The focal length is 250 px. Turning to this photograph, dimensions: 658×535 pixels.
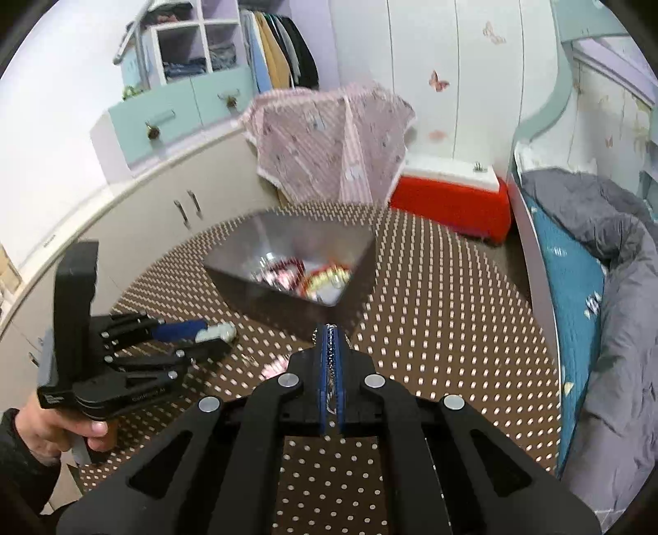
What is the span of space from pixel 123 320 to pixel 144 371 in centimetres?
7.9

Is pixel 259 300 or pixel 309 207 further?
pixel 309 207

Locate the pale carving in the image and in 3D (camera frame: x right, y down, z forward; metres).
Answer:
(217, 331), at (-0.105, 0.060, 0.221)

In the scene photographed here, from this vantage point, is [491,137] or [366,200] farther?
[491,137]

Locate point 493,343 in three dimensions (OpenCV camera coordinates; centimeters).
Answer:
(15.3, 6.8, 19.0)

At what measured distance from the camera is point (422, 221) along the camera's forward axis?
1.091 ft

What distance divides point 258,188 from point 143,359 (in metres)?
1.08

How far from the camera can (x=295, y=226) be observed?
259mm

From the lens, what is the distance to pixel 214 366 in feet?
0.69

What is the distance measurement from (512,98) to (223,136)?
1513mm

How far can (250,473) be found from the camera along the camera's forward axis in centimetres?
4.2

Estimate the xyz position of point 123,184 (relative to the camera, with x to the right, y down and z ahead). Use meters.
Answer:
(-0.723, -0.295, 0.644)

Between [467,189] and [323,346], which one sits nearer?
[323,346]

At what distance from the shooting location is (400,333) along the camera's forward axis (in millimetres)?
216

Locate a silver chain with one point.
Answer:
[331, 358]

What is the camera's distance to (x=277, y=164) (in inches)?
42.34

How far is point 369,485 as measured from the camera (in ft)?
0.41

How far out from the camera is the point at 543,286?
23.57 inches

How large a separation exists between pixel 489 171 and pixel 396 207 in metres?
0.62
